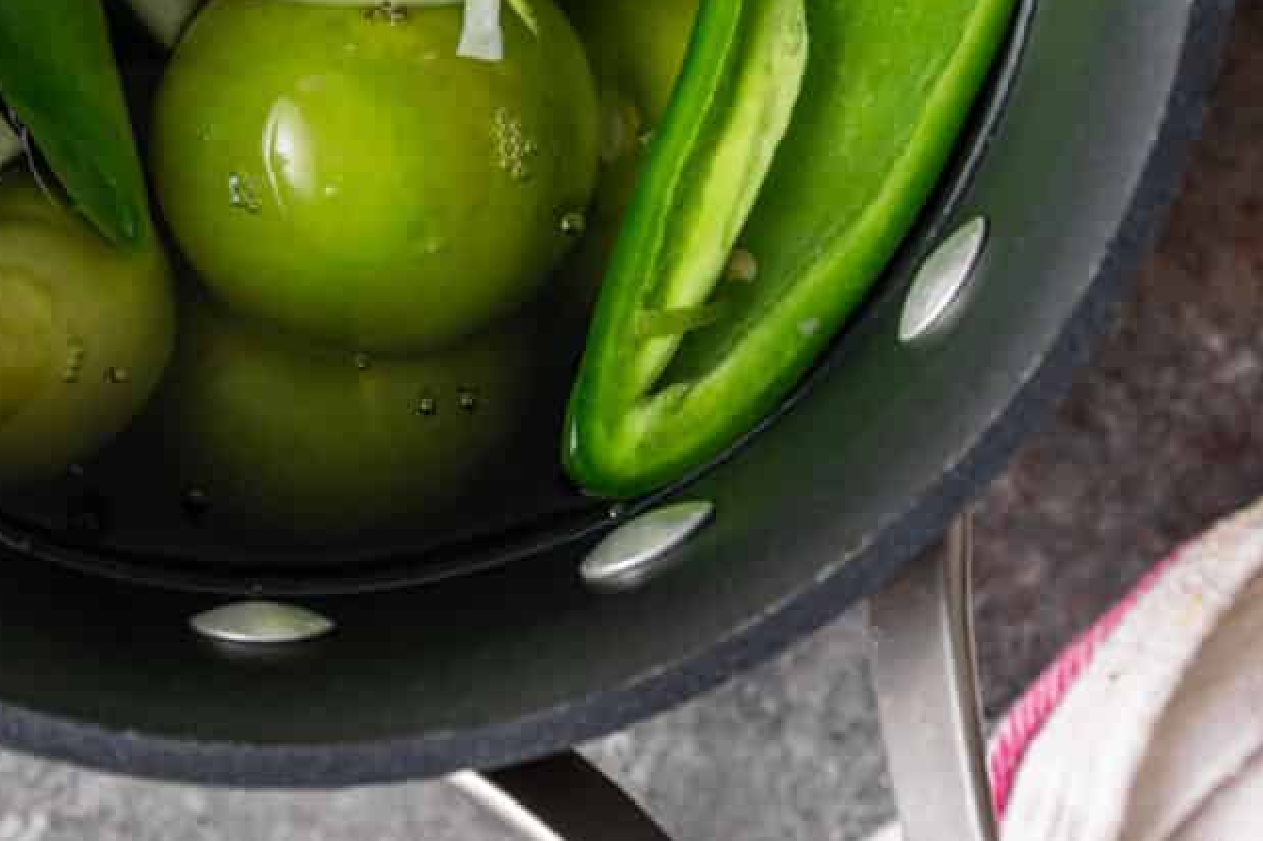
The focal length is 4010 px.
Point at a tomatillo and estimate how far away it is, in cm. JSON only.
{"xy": [376, 163], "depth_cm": 45.5}
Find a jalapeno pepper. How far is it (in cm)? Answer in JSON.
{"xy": [791, 134], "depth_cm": 45.7}
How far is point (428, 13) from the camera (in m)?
0.461
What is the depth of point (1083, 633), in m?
0.519
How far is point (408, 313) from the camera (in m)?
0.462
